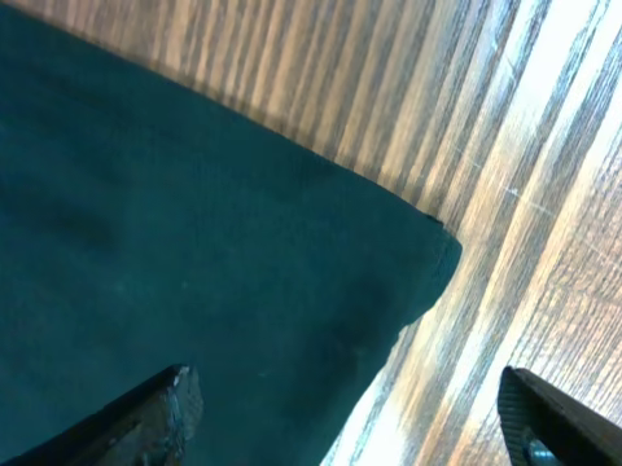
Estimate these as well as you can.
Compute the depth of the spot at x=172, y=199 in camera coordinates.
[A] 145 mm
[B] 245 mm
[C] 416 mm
[A] 145 mm

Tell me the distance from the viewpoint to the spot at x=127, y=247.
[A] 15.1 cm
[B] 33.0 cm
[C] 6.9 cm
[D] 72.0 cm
[A] 15.1 cm

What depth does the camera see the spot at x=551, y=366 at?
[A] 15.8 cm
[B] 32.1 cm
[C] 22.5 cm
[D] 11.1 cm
[A] 15.8 cm

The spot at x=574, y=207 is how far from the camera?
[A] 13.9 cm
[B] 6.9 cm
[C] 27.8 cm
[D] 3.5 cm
[A] 13.9 cm

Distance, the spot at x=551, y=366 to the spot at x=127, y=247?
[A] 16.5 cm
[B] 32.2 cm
[A] 16.5 cm

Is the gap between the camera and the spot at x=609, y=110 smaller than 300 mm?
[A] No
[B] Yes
[B] Yes

